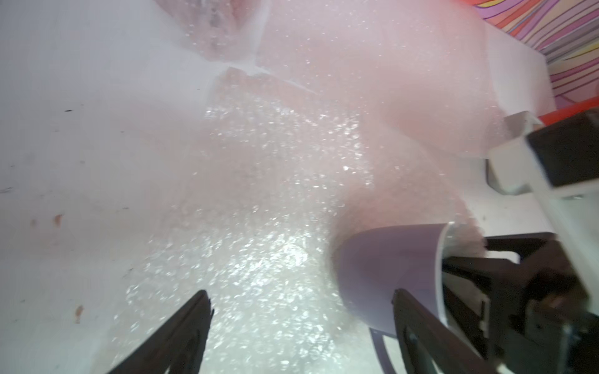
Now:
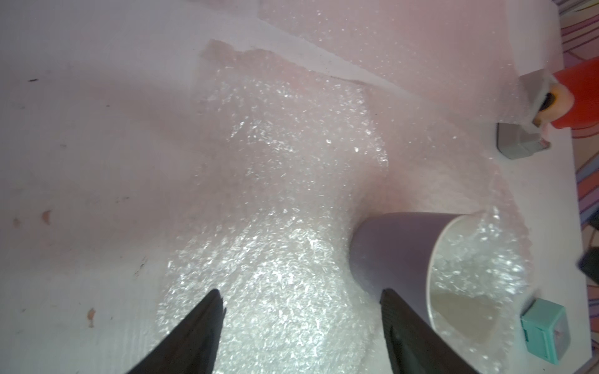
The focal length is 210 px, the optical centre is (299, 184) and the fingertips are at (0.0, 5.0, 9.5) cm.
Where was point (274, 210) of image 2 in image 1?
[259, 217]
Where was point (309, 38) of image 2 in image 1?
[298, 82]
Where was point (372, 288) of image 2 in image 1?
[350, 297]
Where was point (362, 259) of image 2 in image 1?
[343, 271]
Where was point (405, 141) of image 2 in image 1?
[392, 167]
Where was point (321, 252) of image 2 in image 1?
[305, 261]
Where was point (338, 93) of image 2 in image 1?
[334, 115]
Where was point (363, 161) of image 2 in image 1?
[350, 180]
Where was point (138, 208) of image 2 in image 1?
[134, 213]
